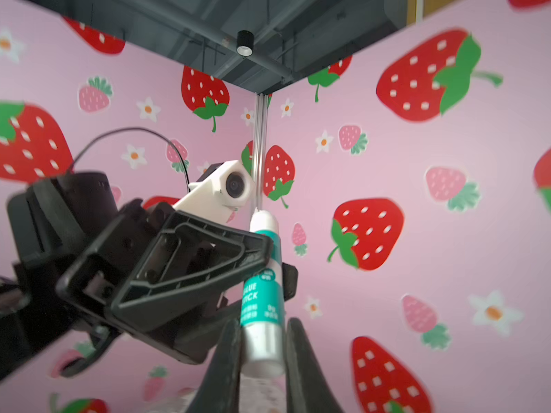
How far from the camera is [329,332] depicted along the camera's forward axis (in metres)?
0.647

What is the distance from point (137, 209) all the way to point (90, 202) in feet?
0.180

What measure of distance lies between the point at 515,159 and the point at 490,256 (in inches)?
6.05

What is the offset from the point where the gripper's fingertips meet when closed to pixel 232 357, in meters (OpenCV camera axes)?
(-0.007, -0.008, -0.029)

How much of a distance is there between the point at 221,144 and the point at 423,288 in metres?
0.684

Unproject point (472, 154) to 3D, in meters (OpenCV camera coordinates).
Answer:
(0.356, -0.089, 0.442)

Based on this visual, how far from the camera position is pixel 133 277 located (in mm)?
128

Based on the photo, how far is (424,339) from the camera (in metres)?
0.483

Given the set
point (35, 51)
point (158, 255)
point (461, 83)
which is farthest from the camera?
point (35, 51)

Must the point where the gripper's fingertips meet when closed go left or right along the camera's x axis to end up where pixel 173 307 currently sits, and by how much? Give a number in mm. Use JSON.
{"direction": "left", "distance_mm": 48}

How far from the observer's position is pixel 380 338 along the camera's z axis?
54.6 cm

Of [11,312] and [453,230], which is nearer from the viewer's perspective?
[11,312]

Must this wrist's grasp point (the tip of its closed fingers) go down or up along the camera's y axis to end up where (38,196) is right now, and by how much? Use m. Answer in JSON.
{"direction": "up", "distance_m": 0.056}

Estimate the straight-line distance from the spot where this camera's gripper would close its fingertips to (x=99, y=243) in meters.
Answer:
0.105

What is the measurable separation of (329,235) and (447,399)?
37.1 centimetres

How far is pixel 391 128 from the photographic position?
555mm

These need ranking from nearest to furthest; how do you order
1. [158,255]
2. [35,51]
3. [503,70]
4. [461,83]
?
1. [158,255]
2. [503,70]
3. [461,83]
4. [35,51]

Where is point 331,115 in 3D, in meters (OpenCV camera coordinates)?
(0.160, -0.250, 0.684)

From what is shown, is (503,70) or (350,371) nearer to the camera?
(503,70)

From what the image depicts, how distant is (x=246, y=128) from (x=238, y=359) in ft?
2.848

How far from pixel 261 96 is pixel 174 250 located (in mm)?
856

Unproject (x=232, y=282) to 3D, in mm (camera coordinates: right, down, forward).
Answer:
(-22, 36, 116)

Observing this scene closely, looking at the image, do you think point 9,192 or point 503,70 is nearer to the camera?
point 503,70

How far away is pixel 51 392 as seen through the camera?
1.775ft

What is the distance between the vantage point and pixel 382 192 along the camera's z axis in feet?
1.842

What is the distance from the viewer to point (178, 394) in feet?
2.300

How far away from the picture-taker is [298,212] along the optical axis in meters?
0.757
